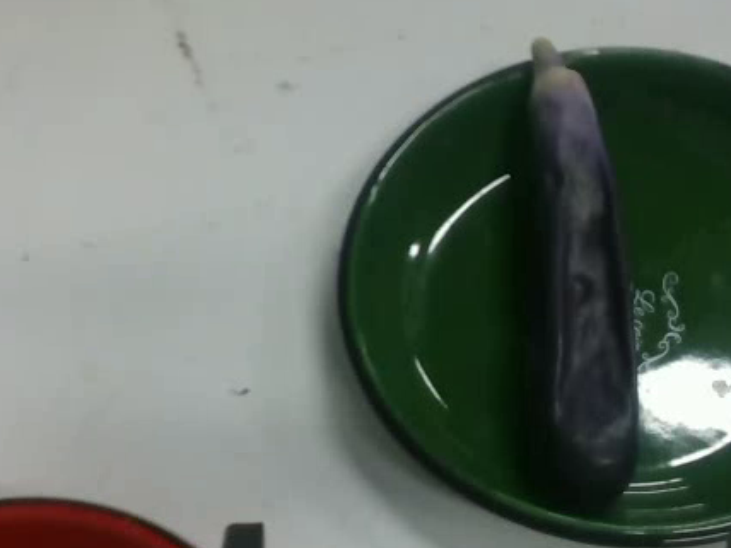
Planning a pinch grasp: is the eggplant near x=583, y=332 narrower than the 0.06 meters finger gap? Yes.
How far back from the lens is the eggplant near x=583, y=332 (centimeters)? About 39.6 centimeters from the camera.
